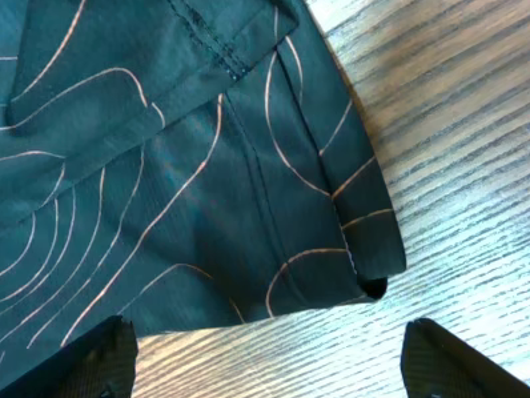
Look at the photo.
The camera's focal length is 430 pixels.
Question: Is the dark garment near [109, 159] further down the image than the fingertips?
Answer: No.

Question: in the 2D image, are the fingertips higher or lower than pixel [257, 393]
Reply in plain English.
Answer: The fingertips are higher in the 2D image.

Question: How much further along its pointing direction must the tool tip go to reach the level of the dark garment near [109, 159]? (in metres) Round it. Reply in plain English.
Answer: To be level with the dark garment near [109, 159], the gripper must still advance 0.06 m.

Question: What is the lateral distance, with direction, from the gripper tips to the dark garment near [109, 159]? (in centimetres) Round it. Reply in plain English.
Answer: The lateral offset of the dark garment near [109, 159] from the gripper fingertips is 5 cm left.

